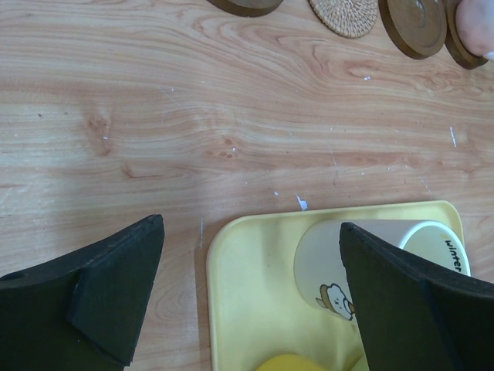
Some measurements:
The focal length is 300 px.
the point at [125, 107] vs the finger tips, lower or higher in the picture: higher
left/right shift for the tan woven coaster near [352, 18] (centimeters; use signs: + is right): 9.8
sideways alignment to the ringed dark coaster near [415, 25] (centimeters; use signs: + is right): 18.7
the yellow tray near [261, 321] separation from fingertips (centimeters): 11.9
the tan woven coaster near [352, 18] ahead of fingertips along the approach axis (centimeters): 24.7
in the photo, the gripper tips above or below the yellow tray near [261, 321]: above
